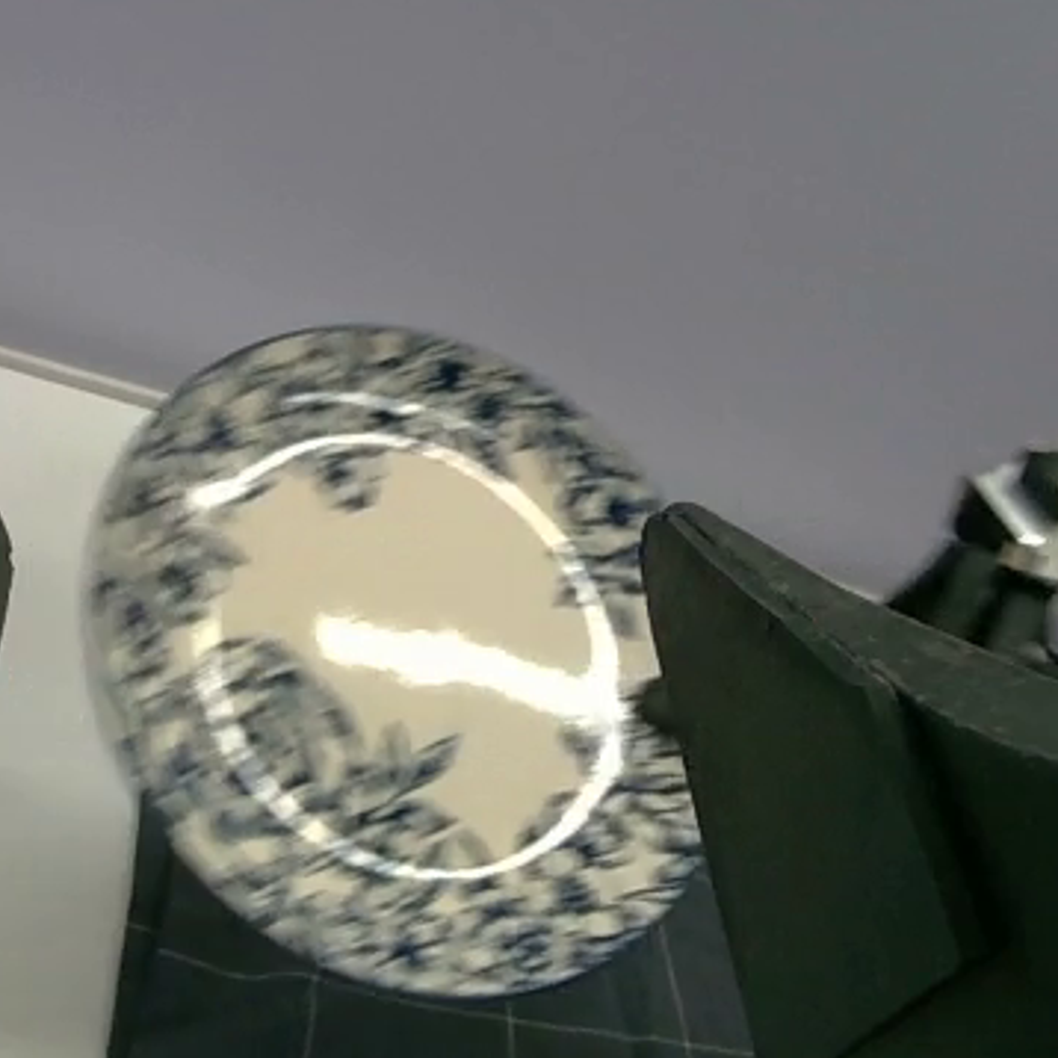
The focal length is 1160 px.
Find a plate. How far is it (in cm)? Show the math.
Position in the image: (373, 660)
Edge pixels: (340, 330), (425, 995)
Apparent span = √((425 - 340)² + (995 - 330)²) = 670 px
Physical span ≈ 21.1 cm
Depth = focal length × physical span / apparent span = 1160 × 21.1 / 670 = 36.5 cm
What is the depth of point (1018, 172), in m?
0.735
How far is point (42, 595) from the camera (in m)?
0.611
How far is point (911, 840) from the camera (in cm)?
7.9
